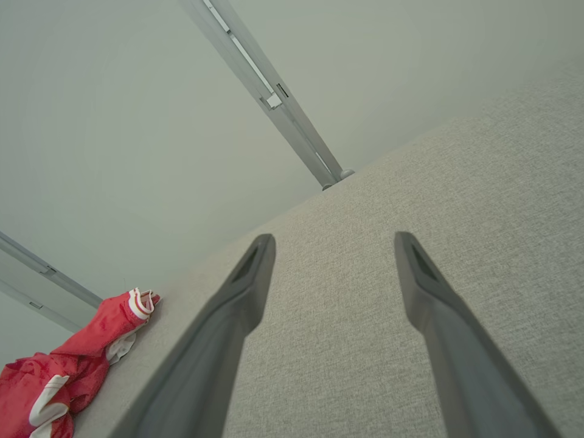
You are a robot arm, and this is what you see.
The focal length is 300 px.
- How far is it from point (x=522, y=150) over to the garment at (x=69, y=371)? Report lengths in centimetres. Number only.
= 58.8
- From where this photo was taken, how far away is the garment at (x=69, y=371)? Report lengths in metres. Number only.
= 0.413
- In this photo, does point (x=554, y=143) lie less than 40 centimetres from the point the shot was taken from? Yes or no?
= yes
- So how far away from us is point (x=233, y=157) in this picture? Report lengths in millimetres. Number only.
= 736
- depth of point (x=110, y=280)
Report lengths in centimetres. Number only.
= 104.9
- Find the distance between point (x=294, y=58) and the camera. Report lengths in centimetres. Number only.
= 60.4
